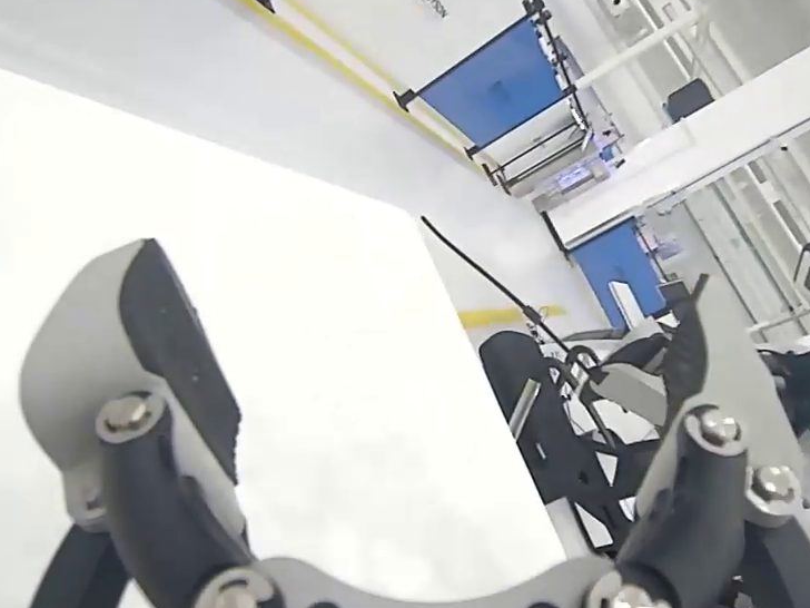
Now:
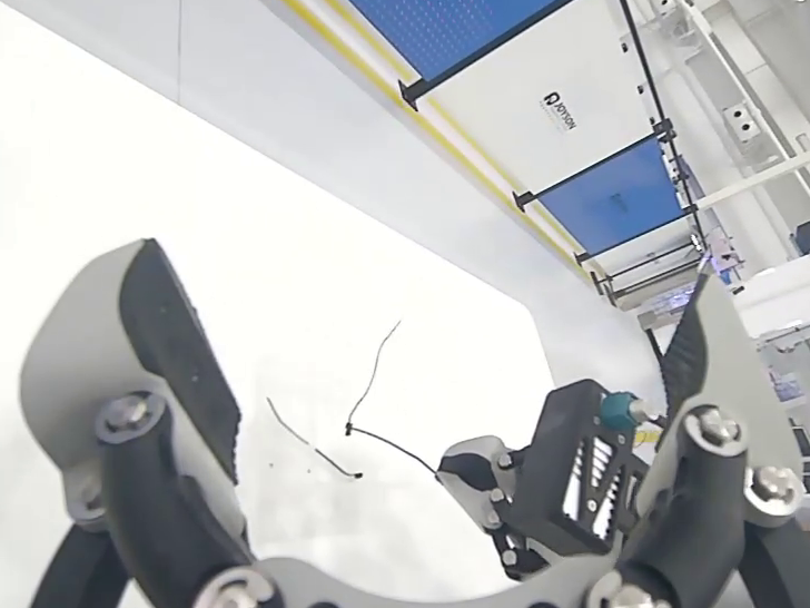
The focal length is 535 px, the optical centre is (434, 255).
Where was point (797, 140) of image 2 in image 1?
[663, 11]
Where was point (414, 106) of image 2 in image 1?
[269, 6]
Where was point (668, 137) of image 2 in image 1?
[542, 18]
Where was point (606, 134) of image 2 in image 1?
[481, 20]
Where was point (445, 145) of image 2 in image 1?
[311, 47]
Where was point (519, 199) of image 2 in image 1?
[400, 99]
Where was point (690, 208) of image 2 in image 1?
[569, 89]
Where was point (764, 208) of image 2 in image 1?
[638, 81]
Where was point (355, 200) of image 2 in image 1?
[221, 123]
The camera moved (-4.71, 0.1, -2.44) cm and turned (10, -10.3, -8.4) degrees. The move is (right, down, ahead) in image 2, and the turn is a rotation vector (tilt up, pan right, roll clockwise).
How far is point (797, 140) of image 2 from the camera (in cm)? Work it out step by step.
Same point in image 1: (663, 11)
Lens distortion: small
Corrected for the turn = (663, 11) rotated by (-10, 10.3, 8.4) degrees = (799, 141)
Disparity in x = 799 - 797 = 2 px, too small to triangulate
Depth ~ 501.4 cm
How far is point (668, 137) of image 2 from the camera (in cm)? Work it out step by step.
Same point in image 1: (542, 18)
Lens distortion: small
Corrected for the turn = (542, 18) rotated by (-10, 10.3, 8.4) degrees = (665, 137)
Disparity in x = 665 - 668 = -3 px, too small to triangulate
Depth ~ 348.4 cm
